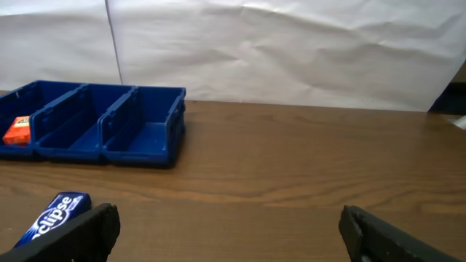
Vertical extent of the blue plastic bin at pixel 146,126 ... 8.3 centimetres
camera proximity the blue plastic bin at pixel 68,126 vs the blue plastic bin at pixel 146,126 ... the blue plastic bin at pixel 68,126
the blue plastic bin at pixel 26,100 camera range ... 43.3 centimetres
